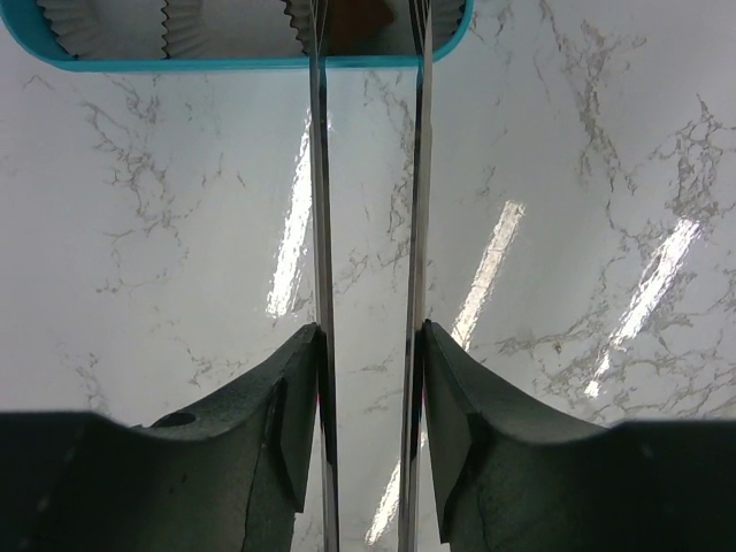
I need to know if the spot at column 434, row 18 is closer than 0.11 meters to the camera. True or false?

False.

Which of the two, the spot at column 275, row 340 or the spot at column 156, row 148, is further from the camera?

The spot at column 275, row 340.

Work out how far the spot at column 558, row 267 is from the camera's viewpoint. Measure in meters.

About 0.269 meters.

